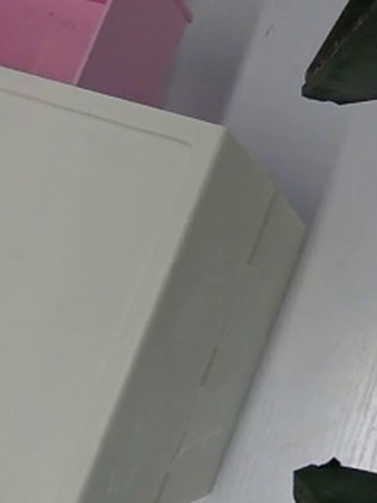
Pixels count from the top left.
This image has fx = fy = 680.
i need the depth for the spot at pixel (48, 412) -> Maybe 25.8 centimeters.
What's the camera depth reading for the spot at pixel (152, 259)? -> 25.6 centimeters, roughly.
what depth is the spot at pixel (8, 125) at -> Close to 29.5 centimeters.
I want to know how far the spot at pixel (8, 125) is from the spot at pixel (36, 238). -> Estimated: 5.4 centimeters.
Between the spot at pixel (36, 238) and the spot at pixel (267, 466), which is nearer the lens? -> The spot at pixel (36, 238) is the nearer one.
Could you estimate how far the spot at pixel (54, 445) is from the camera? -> Around 25.5 centimeters.
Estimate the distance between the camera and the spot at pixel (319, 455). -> Its depth is about 37.3 centimeters.
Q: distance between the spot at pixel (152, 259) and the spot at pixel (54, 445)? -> That's roughly 7.8 centimeters.
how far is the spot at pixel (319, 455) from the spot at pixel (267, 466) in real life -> Roughly 3.1 centimeters.
